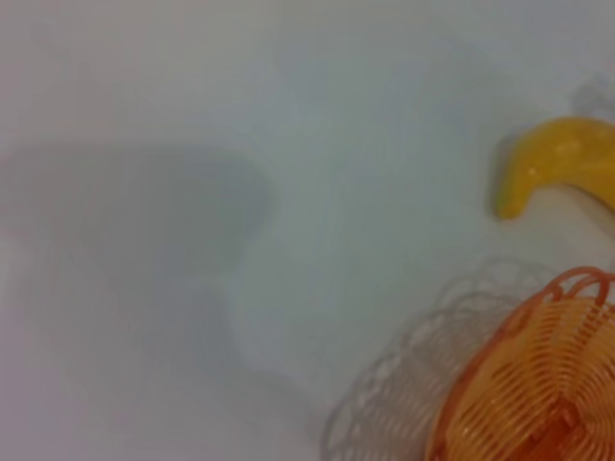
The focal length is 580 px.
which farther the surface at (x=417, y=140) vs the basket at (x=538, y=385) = surface at (x=417, y=140)
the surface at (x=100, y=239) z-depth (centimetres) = 22.9
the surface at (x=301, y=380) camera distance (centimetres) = 23.8
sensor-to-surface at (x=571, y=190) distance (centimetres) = 36.1
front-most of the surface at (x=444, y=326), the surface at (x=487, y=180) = surface at (x=444, y=326)
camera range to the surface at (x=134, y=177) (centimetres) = 24.5
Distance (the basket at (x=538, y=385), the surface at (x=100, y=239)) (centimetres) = 20.1
